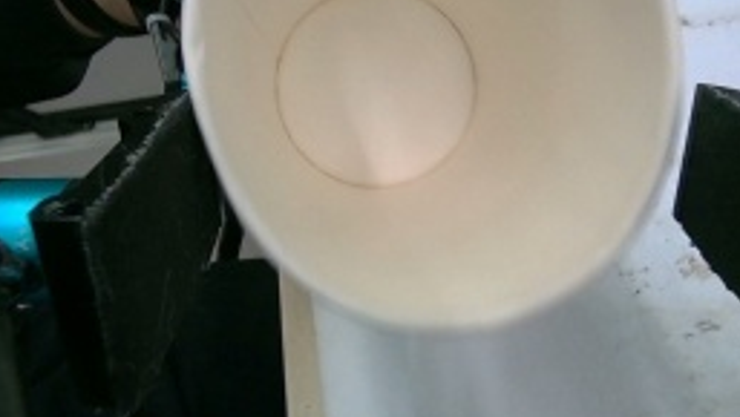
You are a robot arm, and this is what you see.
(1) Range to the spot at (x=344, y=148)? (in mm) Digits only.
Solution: 138
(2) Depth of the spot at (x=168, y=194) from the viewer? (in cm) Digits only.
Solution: 8.8
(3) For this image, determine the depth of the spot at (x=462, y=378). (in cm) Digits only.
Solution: 25.9
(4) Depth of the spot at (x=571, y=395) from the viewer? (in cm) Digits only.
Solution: 24.7
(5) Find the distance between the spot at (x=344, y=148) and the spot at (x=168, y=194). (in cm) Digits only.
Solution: 5.6
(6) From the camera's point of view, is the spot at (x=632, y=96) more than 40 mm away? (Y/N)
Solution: Y.
